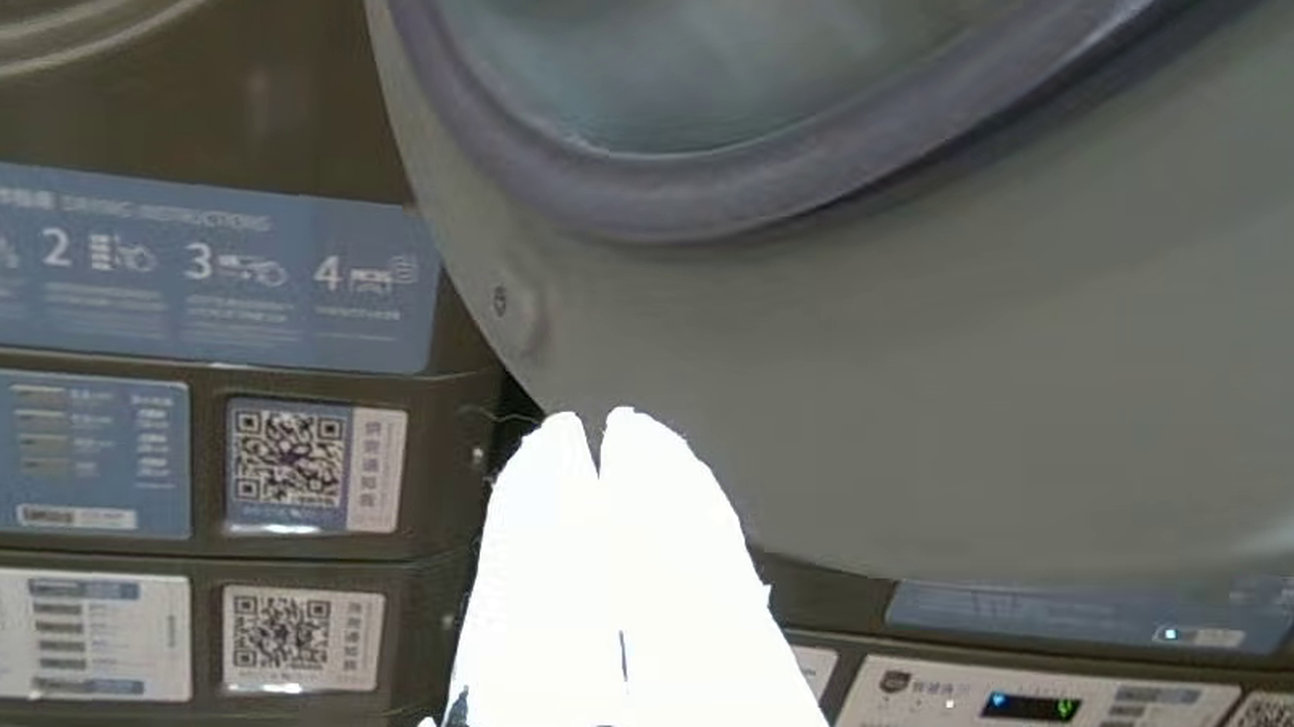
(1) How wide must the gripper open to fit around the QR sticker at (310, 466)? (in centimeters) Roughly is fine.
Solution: 10cm
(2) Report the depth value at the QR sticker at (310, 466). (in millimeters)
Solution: 608mm
